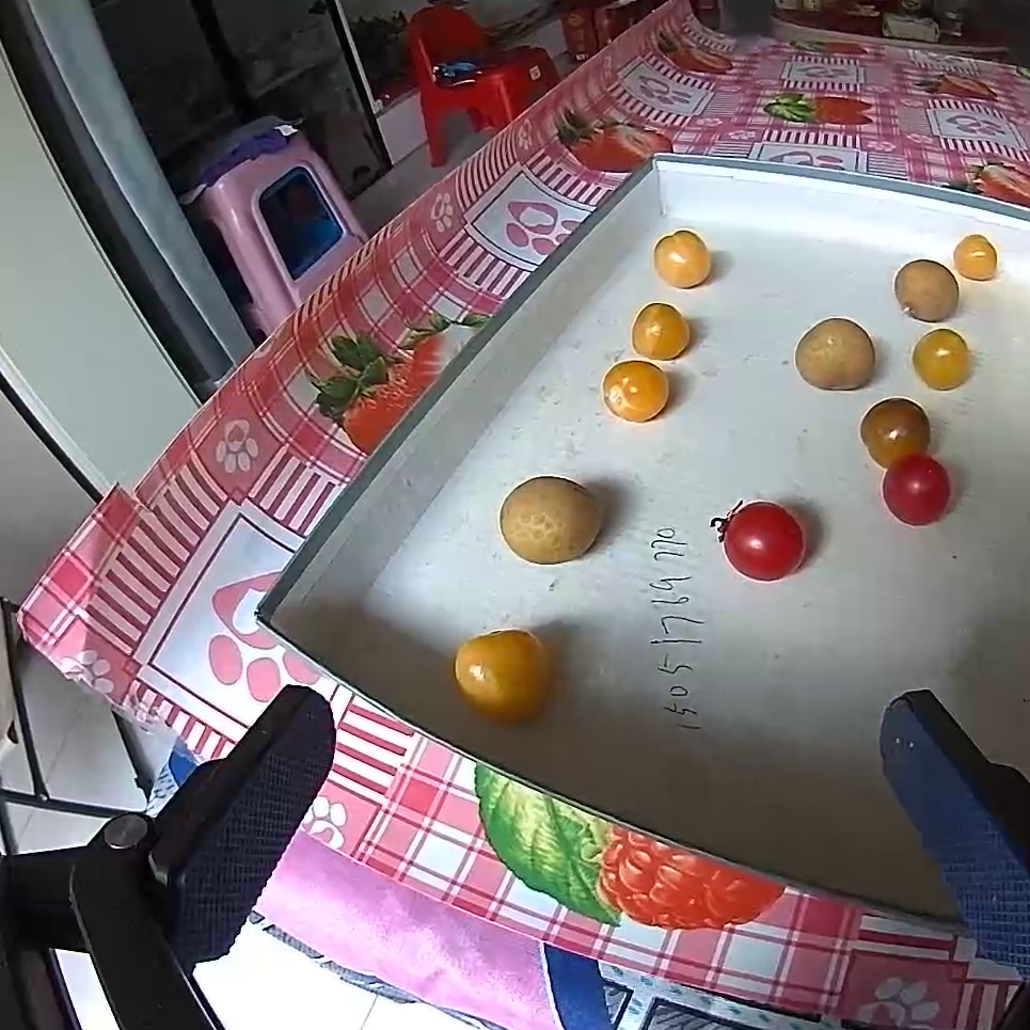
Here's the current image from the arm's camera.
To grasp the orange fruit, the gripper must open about 1 inch.
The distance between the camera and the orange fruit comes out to 6 inches.
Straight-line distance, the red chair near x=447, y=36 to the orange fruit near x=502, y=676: 88 inches.
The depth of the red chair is 67 inches.
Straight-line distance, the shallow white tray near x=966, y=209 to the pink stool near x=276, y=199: 54 inches.
